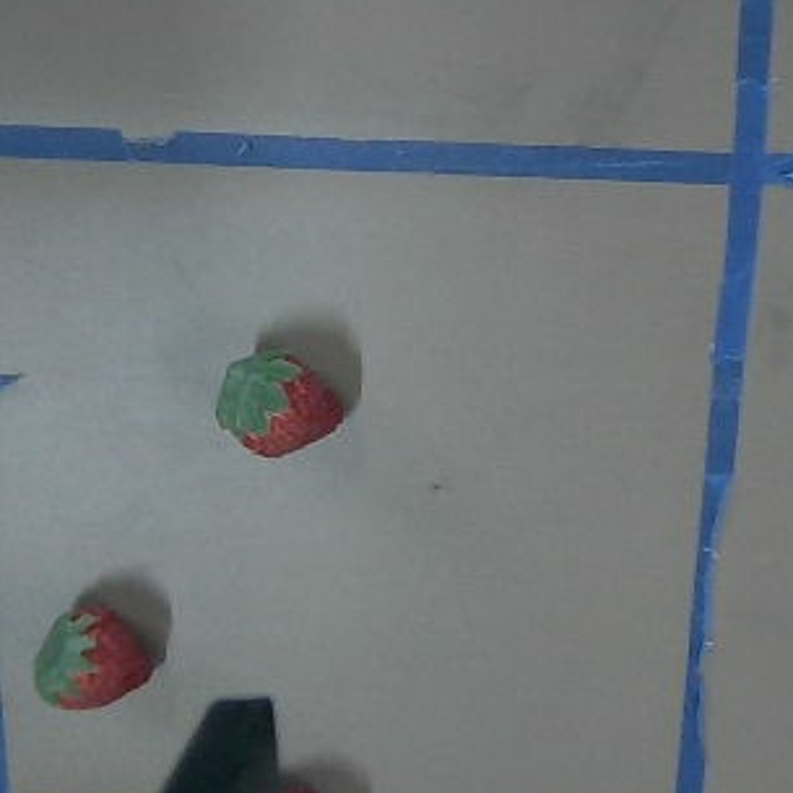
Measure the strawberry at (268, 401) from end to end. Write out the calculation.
Actual span ≈ 3.3 cm
Endpoints: (231, 364), (310, 443)
Span in the image = √((310 - 231)² + (443 - 364)²) = 112 px
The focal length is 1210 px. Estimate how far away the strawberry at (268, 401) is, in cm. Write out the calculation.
Depth = focal length · actual span / span in the image = 1210 · 3.3 / 112 = 35.7 cm
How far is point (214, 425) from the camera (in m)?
0.389
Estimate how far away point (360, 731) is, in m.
0.418
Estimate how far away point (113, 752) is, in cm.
41.7
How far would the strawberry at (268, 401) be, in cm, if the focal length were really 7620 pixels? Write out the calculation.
Depth = focal length · actual span / span in the image = 7620 · 3.3 / 112 = 224.5 cm
